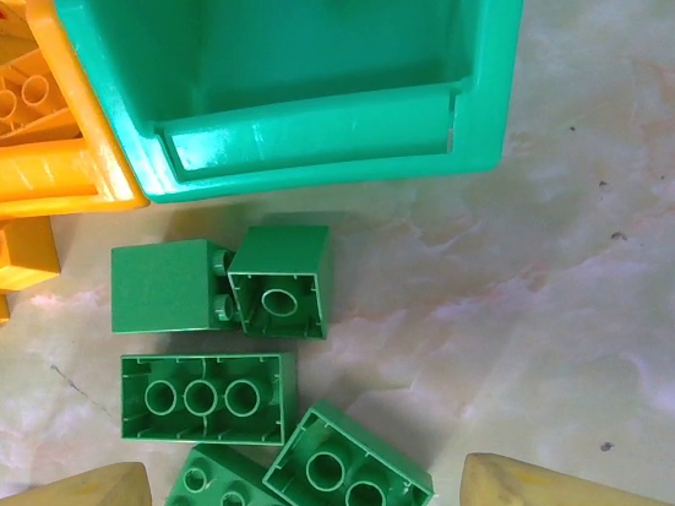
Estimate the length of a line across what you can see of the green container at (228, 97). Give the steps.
Physical size ≈ 12.0 cm
Edge pixels: (99, 101), (507, 101)
Size in pixels = 507 - 99 = 408 px
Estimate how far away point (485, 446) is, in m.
0.17
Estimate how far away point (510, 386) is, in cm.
16.9
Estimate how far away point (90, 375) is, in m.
0.21
